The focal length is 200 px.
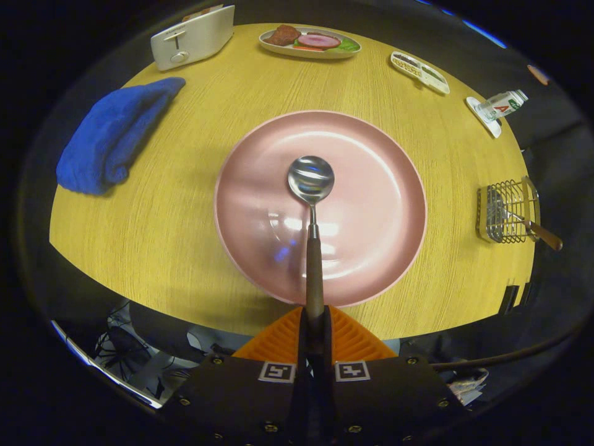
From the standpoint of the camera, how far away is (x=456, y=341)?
0.783 m

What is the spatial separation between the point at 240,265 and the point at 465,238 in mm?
304

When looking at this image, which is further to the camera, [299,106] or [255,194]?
[299,106]

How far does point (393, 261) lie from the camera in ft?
0.619

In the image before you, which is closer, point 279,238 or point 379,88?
point 279,238

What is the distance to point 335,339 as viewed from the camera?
90mm

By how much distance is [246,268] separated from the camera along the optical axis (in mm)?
165

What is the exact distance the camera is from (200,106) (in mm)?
205

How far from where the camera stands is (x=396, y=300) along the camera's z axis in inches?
7.80

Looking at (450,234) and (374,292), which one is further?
(450,234)

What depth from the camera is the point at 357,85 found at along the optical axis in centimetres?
24.3

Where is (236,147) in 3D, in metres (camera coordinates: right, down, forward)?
(-0.055, -0.077, 0.165)

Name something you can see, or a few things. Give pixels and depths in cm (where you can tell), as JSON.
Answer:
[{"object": "pink plate", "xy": [378, 186], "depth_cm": 20.4}, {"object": "spoon", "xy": [311, 192], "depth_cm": 18.2}, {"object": "fork", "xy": [529, 225]}, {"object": "worktop", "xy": [178, 204], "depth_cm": 18.4}, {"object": "wire holder", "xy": [506, 212]}]

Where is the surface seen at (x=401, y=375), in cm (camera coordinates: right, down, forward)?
(3.8, 6.7, 4.8)

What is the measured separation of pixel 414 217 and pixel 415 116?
0.213m

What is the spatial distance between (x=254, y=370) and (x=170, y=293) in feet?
0.525

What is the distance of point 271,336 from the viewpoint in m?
0.094
